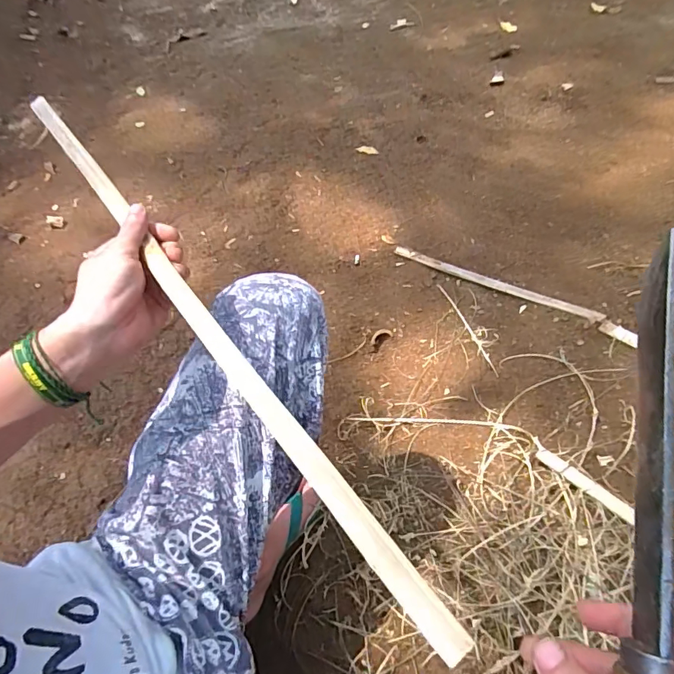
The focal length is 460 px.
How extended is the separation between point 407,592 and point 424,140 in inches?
53.63

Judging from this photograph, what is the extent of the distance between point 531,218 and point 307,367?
34.45 inches

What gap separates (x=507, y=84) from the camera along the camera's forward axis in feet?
5.07

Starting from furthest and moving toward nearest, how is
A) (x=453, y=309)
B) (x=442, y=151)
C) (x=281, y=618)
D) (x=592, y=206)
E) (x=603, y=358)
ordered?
(x=442, y=151) > (x=592, y=206) > (x=453, y=309) > (x=603, y=358) > (x=281, y=618)

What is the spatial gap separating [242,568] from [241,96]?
169.5 cm

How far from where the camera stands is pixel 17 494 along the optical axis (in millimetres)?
840

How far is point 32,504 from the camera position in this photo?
821 mm

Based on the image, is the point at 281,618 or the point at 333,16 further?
the point at 333,16

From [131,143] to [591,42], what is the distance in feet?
5.52

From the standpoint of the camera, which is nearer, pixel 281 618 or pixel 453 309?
pixel 281 618

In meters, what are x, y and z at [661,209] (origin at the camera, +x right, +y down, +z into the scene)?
(0.767, -0.301, 1.060)

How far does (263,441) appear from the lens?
46.7cm

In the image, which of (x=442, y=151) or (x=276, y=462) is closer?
(x=276, y=462)

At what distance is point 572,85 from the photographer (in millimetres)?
1514

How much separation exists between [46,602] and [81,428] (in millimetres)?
666

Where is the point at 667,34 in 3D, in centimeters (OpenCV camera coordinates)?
(120.1, -109.7, 166.2)

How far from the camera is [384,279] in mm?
1060

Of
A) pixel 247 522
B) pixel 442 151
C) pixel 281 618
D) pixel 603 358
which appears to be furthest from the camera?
pixel 442 151

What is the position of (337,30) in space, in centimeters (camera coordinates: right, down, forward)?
(0.4, -128.9, 199.4)

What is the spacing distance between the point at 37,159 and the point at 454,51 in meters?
1.55

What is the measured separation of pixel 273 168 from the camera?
1383 mm

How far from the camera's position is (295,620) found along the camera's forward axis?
25.67 inches

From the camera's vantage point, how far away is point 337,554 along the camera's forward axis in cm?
68.9
